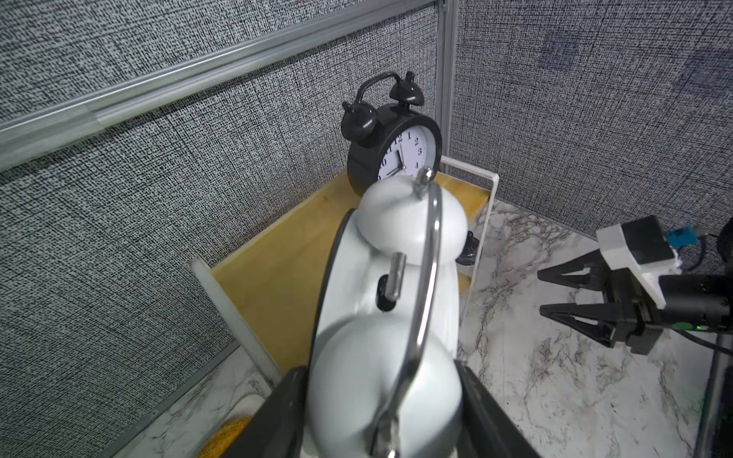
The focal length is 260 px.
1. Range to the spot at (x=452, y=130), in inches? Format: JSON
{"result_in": 32.7}
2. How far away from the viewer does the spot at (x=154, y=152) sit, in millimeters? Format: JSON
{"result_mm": 393}
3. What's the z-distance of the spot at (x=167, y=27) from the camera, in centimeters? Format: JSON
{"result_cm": 33.2}
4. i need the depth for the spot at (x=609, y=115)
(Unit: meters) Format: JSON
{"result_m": 0.541}
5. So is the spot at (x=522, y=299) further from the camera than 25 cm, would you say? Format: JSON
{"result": true}
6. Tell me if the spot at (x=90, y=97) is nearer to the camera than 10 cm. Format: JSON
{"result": false}
